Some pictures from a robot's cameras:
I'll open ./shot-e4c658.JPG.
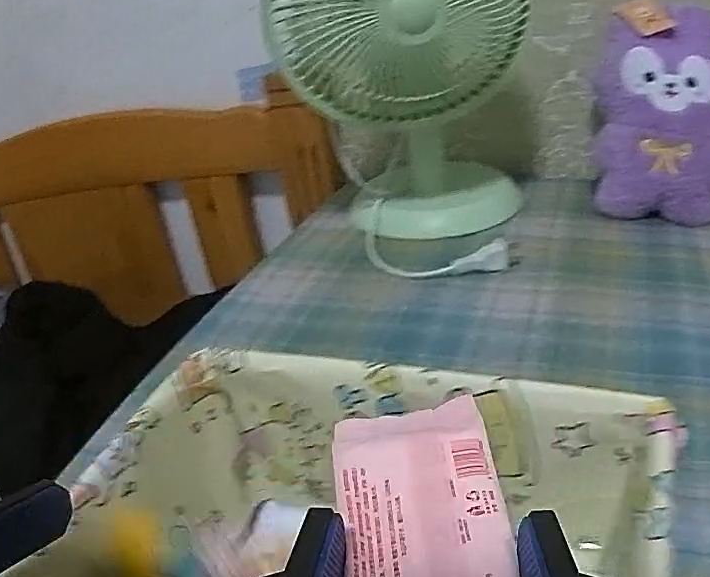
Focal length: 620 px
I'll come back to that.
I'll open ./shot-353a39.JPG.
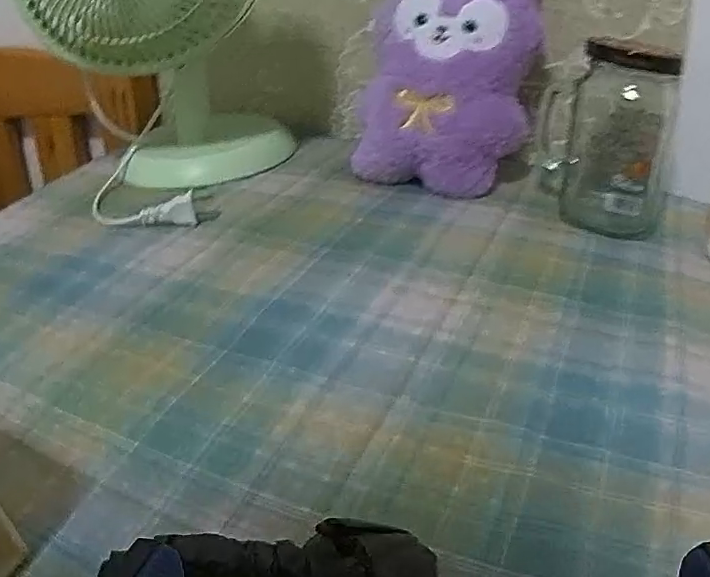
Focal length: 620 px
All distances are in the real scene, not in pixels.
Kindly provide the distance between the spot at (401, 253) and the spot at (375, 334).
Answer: 3.7 inches
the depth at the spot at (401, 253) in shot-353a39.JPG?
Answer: 15.7 inches
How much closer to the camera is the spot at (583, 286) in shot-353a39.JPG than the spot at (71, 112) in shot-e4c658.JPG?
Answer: 19.5 inches
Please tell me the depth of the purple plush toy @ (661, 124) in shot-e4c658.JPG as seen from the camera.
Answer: 19.3 inches
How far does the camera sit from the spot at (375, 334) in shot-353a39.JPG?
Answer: 12.6 inches
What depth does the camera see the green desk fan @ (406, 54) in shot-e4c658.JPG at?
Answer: 17.6 inches
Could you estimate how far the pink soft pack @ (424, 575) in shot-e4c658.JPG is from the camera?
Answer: 4.4 inches
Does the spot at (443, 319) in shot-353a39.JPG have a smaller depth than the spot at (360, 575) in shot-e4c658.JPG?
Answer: no
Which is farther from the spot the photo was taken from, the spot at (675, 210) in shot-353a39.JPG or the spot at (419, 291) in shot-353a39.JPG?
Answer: the spot at (675, 210) in shot-353a39.JPG
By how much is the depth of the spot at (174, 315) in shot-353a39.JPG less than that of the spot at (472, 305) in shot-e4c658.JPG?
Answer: 4.1 inches
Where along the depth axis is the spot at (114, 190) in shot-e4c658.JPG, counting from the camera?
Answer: 34.2 inches
